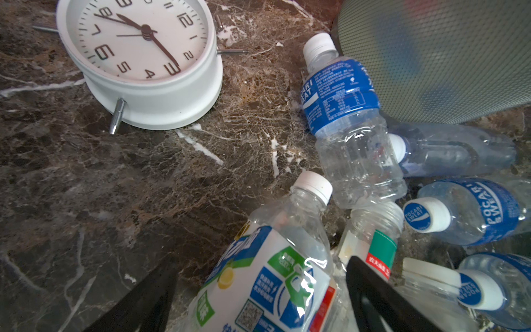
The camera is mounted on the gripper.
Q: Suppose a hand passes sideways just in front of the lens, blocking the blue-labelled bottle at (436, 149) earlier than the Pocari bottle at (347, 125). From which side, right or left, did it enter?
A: right
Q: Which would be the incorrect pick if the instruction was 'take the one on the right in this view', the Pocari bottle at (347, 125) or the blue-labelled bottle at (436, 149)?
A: the Pocari bottle
